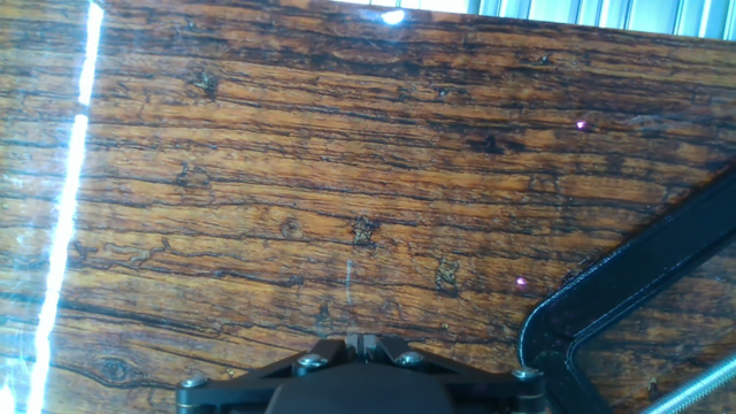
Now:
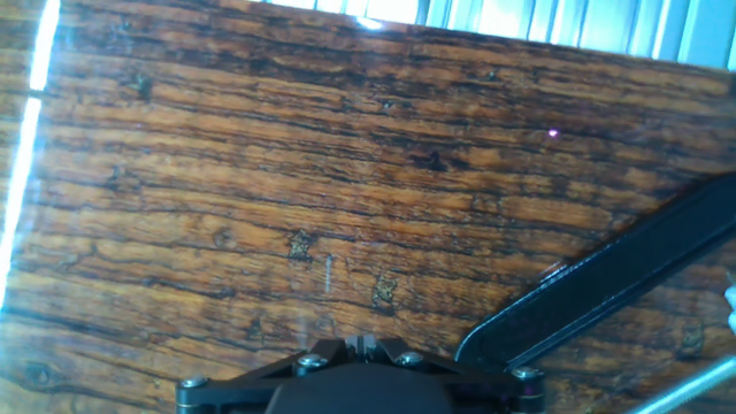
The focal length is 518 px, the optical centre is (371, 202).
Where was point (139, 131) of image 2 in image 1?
[206, 128]
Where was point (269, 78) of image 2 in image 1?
[329, 72]
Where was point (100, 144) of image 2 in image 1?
[169, 141]
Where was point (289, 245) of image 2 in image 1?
[352, 232]
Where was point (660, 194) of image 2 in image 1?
[712, 167]
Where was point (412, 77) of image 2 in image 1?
[466, 65]
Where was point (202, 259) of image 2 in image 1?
[271, 249]
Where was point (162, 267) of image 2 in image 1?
[232, 258]
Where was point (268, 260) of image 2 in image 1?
[333, 248]
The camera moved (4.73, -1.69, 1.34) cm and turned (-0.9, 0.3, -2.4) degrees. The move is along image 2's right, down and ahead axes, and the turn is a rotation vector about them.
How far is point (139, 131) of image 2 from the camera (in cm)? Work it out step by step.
Match in image 1: (206, 128)
Lens distortion: small
Corrected for the turn = (206, 128) rotated by (0.9, -0.3, 2.4) degrees = (206, 113)
Shift in x = 206 - 139 = 67 px
Pixels from centre = 206 - 371 = -165 px
Depth = (focal length · move right - pixels from centre · move ahead) / shift = (518 · 4.73 - (-165) · 1.34) / 67 = (2450.14 - (-221.1)) / 67 = 2671.24 / 67 = 39.9 cm
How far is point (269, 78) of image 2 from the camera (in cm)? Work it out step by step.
Match in image 1: (329, 72)
Lens distortion: small
Corrected for the turn = (329, 72) rotated by (0.9, -0.3, 2.4) degrees = (332, 62)
Shift in x = 332 - 269 = 63 px
Pixels from centre = 332 - 371 = -39 px
Depth = (focal length · move right - pixels from centre · move ahead) / shift = (518 · 4.73 - (-39) · 1.34) / 63 = (2450.14 - (-52.26)) / 63 = 2502.4 / 63 = 39.7 cm
